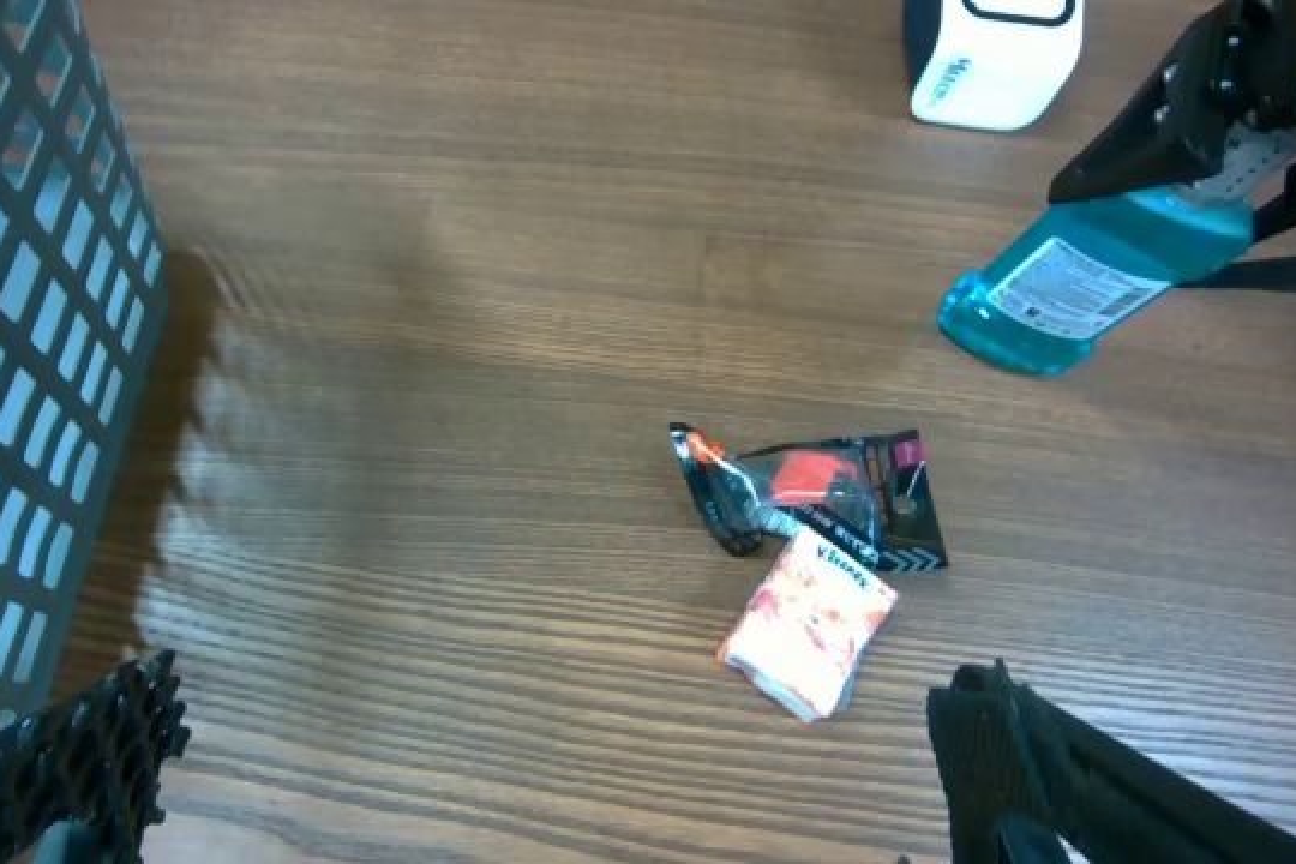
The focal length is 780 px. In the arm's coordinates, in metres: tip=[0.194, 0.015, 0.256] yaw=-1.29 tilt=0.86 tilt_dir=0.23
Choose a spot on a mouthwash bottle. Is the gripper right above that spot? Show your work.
Mouthwash bottle: pixel (1114, 248)
Going straight down, the gripper lands at: (506, 750)
Gap right in the picture: about 0.261 m
Gap up in the picture: about 0.209 m
Picture right, in the arm's axes = (cos(yaw), sin(yaw)) = (cos(-1.29), sin(-1.29)) = (0.277, -0.961)
Picture up, in the arm's axes = (-sin(yaw), cos(yaw)) = (0.961, 0.277)
Move = gap right * picture right + gap up * picture up = 0.261 * (0.277, -0.961) + 0.209 * (0.961, 0.277) = (0.273, -0.193) m
Goal = tip + move = (0.194, 0.015) + (0.273, -0.193) = (0.467, -0.178) m
Length of the move = sqrt(0.273^2 + (-0.193)^2) = 0.334 m
Lined up (within 0.02 m)? 0.334 >= 0.02, so no
